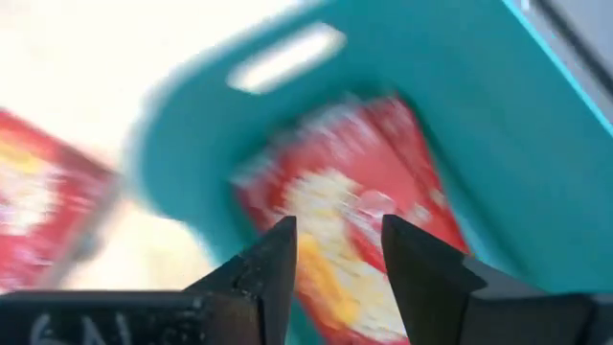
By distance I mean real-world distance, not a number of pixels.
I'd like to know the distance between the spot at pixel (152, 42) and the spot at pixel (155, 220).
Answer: ~5.8 inches
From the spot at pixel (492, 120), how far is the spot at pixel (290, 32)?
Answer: ~4.8 inches
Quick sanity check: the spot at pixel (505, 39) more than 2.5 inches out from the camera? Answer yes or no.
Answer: yes
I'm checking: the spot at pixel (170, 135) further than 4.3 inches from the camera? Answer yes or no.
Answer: yes
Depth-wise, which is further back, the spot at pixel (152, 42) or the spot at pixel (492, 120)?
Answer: the spot at pixel (152, 42)
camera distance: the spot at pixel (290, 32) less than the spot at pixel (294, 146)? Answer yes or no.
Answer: yes
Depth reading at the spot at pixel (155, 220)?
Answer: ~9.1 inches
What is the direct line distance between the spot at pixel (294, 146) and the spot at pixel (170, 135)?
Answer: ~3.4 inches
